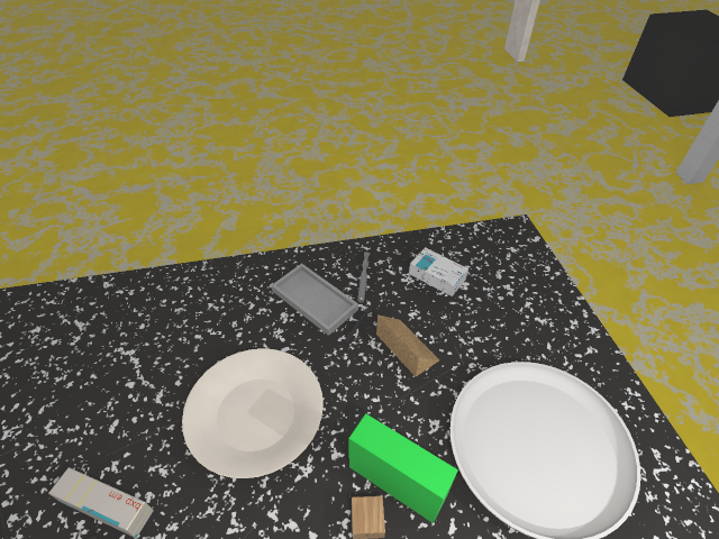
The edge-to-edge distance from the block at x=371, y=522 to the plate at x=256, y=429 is 7.8 cm.
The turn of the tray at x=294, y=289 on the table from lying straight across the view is 42 degrees.
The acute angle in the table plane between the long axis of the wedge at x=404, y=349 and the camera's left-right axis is 54 degrees.
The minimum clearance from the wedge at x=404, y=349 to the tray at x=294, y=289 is 5.1 cm.
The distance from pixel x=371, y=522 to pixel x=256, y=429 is 18.3 cm.
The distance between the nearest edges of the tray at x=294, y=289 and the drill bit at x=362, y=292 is 1.0 cm.
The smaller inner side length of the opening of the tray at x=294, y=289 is 5.6 cm.
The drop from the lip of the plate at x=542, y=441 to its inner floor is 1.7 cm.
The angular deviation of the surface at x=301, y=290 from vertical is 90 degrees.
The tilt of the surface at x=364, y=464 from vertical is 0 degrees.
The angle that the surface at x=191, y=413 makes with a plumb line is 64 degrees.
